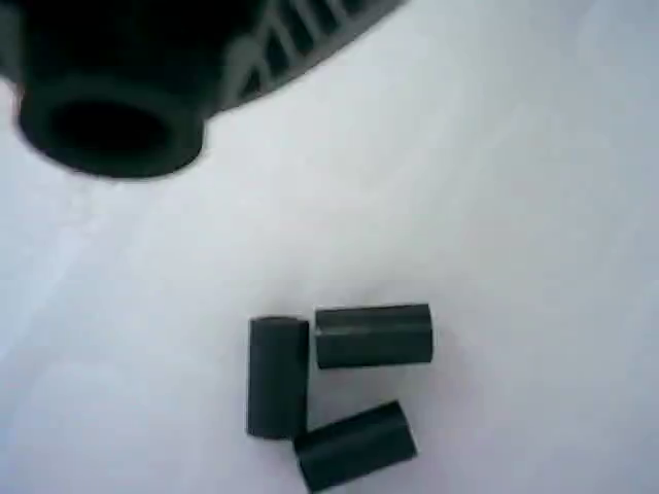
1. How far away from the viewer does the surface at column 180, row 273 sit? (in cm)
Roughly 30.0 cm
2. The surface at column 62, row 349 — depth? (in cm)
Roughly 28.7 cm
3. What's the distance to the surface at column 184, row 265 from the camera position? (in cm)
Roughly 30.0 cm
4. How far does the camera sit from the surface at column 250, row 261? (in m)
Roughly 0.306 m
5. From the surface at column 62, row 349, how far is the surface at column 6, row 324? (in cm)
Roughly 3.7 cm
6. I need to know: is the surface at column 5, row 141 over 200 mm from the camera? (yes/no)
Yes
